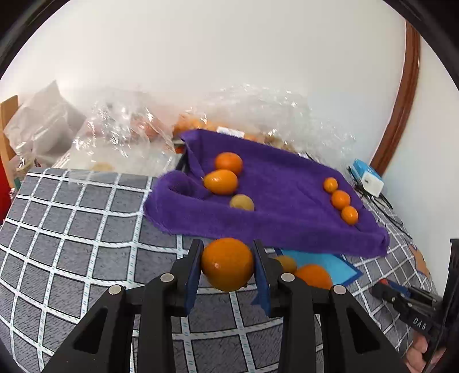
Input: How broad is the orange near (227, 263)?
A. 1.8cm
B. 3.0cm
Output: B
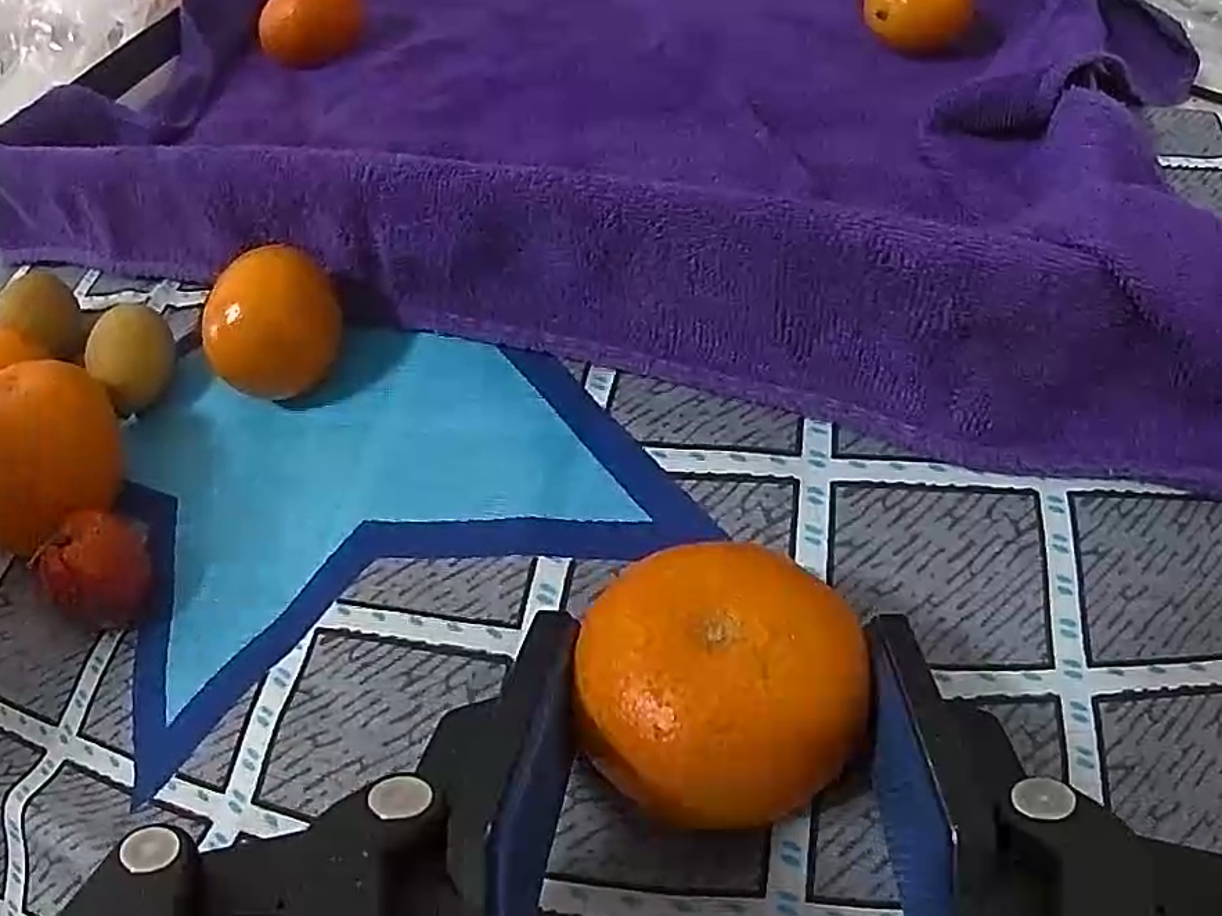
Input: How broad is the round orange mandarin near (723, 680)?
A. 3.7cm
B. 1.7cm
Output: A
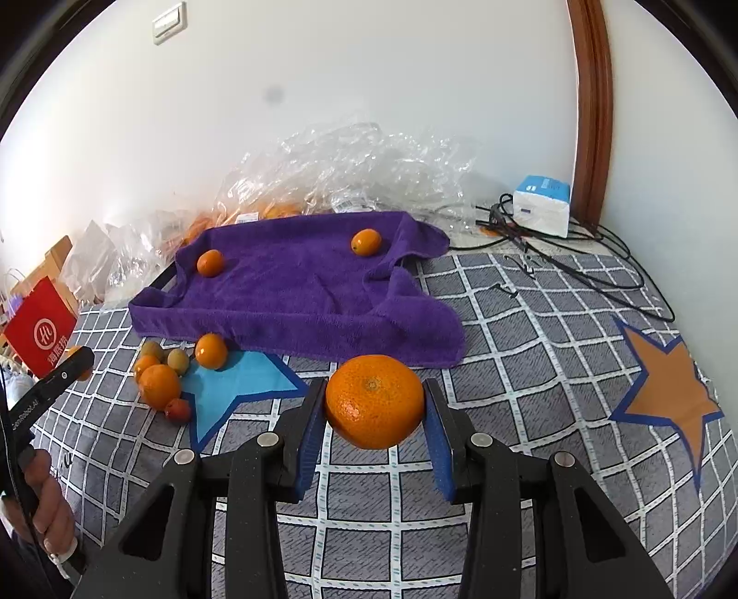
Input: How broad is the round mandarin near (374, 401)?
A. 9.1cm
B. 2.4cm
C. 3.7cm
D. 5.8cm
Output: C
